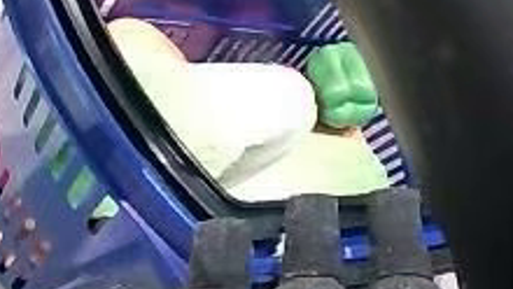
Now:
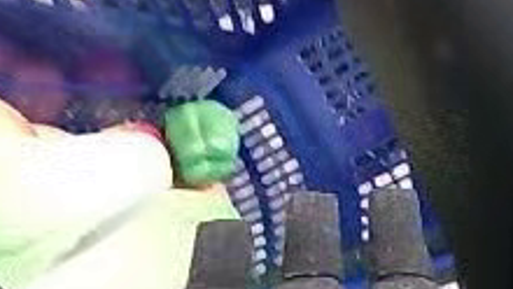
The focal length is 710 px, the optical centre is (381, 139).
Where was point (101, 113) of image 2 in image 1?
[246, 51]
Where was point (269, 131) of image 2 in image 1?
hidden
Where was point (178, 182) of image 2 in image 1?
[321, 124]
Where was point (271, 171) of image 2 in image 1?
hidden
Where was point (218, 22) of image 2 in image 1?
out of view
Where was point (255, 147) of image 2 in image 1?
hidden
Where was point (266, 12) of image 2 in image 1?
out of view
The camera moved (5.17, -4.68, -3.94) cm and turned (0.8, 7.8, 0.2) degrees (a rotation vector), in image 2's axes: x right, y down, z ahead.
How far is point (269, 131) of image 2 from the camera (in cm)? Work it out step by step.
Same point in image 1: hidden, so can't triangulate
Depth ≈ 75.3 cm
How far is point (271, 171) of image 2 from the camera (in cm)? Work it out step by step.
Same point in image 1: hidden, so can't triangulate
Depth ≈ 75.3 cm
